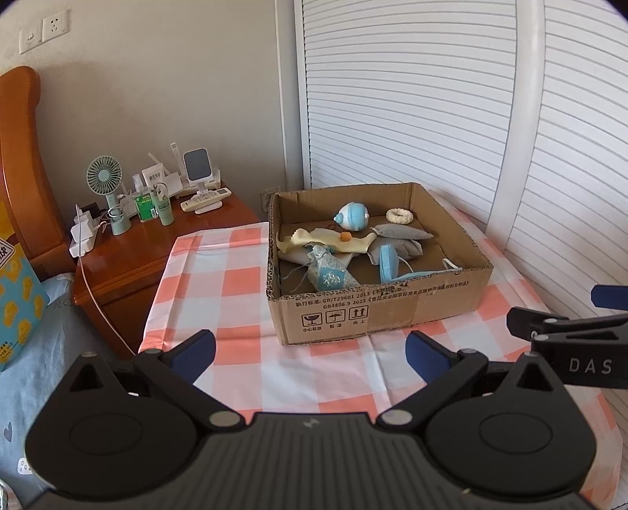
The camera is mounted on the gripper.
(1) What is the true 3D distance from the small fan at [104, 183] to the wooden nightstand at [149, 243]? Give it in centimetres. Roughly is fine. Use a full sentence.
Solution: Measured in 3D, the distance from the small fan at [104, 183] to the wooden nightstand at [149, 243] is 21 centimetres.
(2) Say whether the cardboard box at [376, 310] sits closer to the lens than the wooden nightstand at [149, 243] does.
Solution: Yes.
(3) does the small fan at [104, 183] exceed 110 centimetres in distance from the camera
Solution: No.
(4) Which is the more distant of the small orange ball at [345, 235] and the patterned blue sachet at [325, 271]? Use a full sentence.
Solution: Between the patterned blue sachet at [325, 271] and the small orange ball at [345, 235], the one that lies farther from the camera is the small orange ball.
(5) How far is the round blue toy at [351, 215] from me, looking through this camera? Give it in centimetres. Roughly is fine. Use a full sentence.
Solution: The round blue toy at [351, 215] sits 43 centimetres from the camera.
